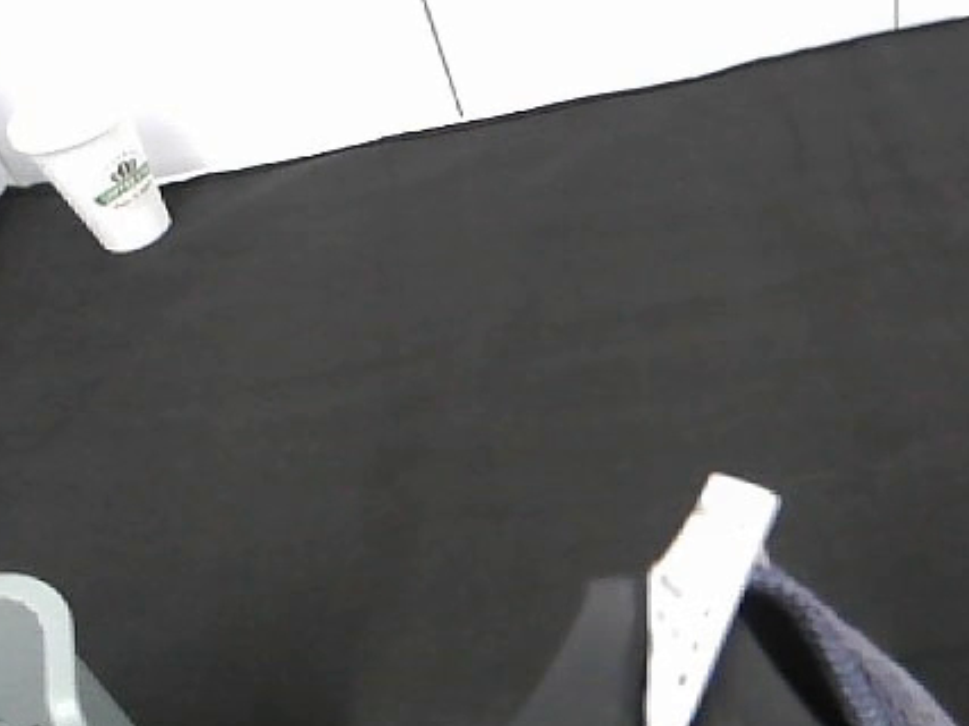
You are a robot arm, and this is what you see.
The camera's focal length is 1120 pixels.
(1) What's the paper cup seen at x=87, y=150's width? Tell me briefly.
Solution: About 0.072 m.
